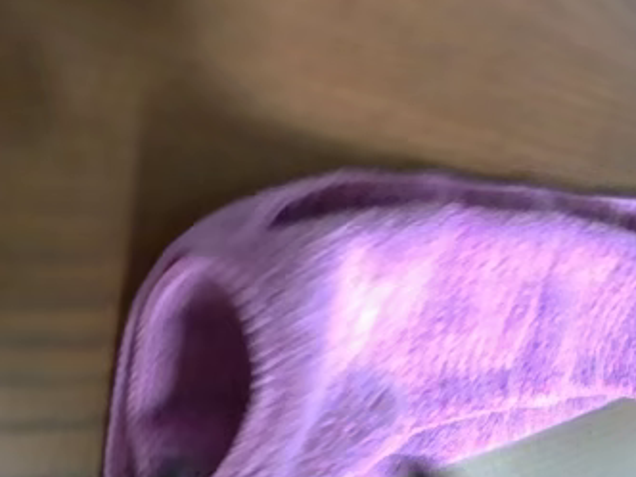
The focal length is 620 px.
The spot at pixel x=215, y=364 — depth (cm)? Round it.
About 16 centimeters
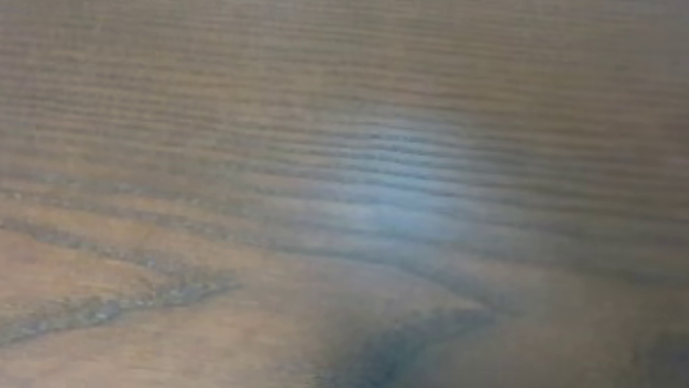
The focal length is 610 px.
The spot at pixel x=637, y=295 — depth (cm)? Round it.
About 19 centimeters
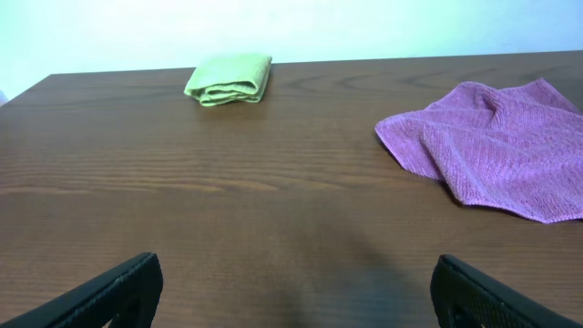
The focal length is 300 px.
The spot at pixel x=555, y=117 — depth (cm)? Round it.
About 37 centimeters
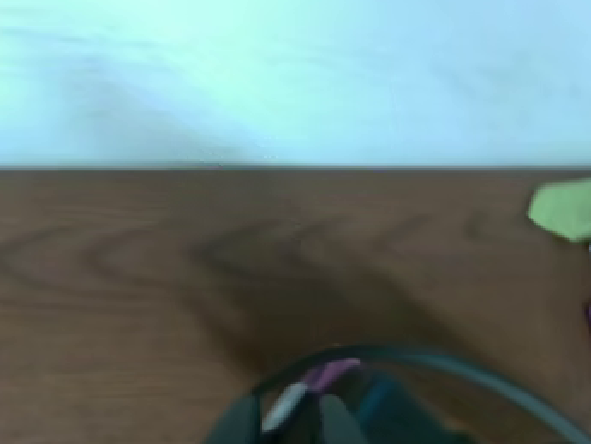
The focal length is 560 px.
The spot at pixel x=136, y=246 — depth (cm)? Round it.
About 55 centimeters
